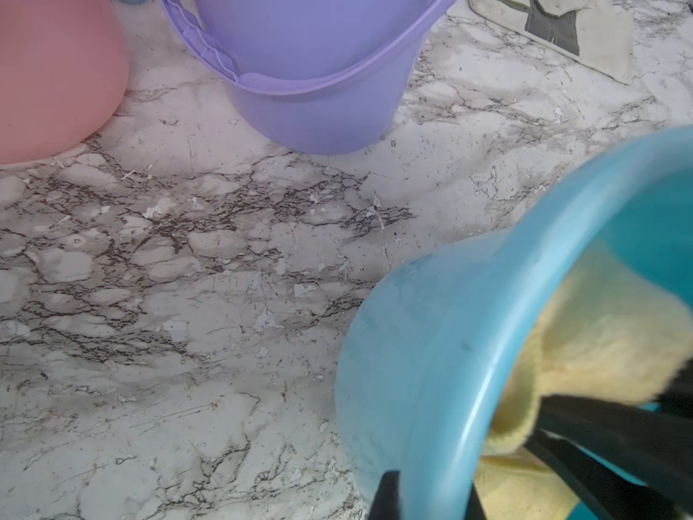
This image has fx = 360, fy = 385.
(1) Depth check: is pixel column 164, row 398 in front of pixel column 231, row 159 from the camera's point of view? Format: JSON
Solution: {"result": true}
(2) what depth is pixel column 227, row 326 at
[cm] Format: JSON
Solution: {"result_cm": 28.1}
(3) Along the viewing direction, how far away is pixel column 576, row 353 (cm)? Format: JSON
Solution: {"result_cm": 9.2}
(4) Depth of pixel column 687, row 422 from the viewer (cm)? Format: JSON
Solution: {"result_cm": 8.3}
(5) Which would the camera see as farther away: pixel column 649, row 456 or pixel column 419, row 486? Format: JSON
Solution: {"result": "pixel column 649, row 456"}
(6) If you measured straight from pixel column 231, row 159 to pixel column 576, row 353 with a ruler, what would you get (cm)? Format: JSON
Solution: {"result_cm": 30.1}
